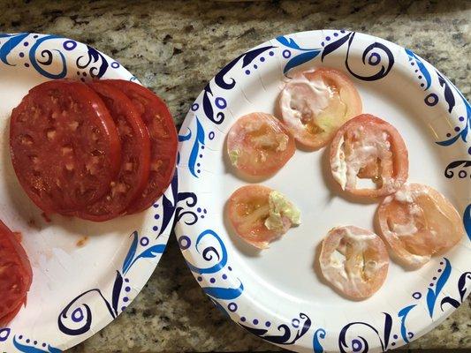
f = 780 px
> What's the depth of the thick tomato slice at (x=129, y=157) in this frame?
56.5 cm
> Camera distance of the sliced tomato stack at (x=93, y=148)?
56.2 cm
> Guess how far the pale tomato slice at (x=418, y=224) is from the lens.
60.4 cm
> Estimate the distance that separates the thick tomato slice at (x=129, y=157) and the sliced tomato stack at (x=93, y=148).
2.7 cm
> Say the depth of point (x=467, y=277).
59.3 cm
> Depth reading at point (x=142, y=33)?
64.0 cm
> is point (x=387, y=115) further away than 30 cm from cam
yes
